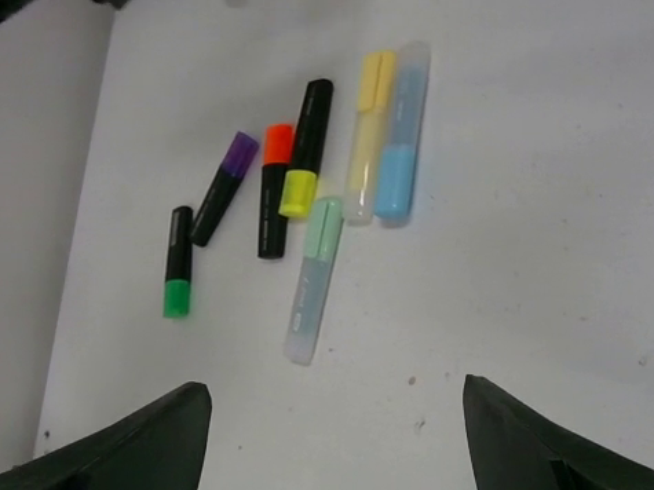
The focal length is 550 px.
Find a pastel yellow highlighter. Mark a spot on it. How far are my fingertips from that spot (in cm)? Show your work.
Where the fingertips would meet: at (336, 391), depth: about 14.9 cm
Pastel yellow highlighter: at (377, 68), depth: about 36.4 cm
Forward = object depth - fingertip depth = 36.4 - 14.9 = 21.5 cm
Right of the fingertips: about 2.0 cm
Down from the fingertips: about -18.9 cm
Straight-line distance = sqrt(forward^2 + right^2 + down^2) = sqrt(21.5^2 + 2.0^2 + (-18.9)^2) = 28.7 cm
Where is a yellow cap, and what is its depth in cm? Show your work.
Position in the image: (299, 192)
Opposite edges: (294, 216), (303, 169)
Size in the image = sqrt((303 - 294)^2 + (216 - 169)^2) = 48 px
Actual size: about 3.5 cm
Distance from the camera = focal length * actual size / size in the image = 550 * 3.5 / 48 = 40.1 cm
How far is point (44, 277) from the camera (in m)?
0.692
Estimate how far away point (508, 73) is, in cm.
31.7
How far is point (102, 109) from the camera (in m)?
0.669
